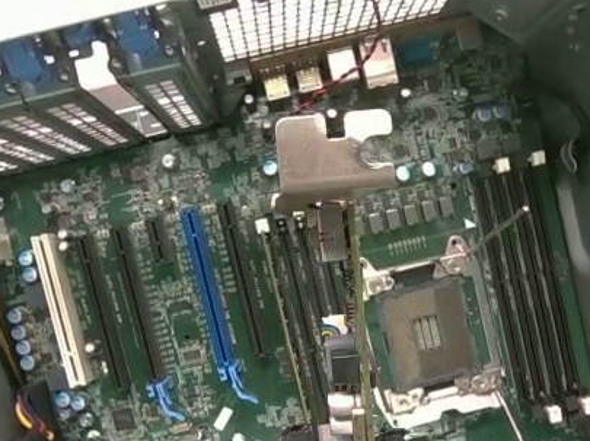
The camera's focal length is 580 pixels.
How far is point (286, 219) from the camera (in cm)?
32.0
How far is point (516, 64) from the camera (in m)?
0.328
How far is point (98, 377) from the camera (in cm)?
32.6
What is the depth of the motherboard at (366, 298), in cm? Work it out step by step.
Physical size ≈ 31.7 cm
Edges: (21, 364), (566, 261)
Apparent size = sqrt((566 - 21)^2 + (364 - 261)^2) = 555 px
Distance = focal length * physical size / apparent size = 580 * 31.7 / 555 = 33.1 cm
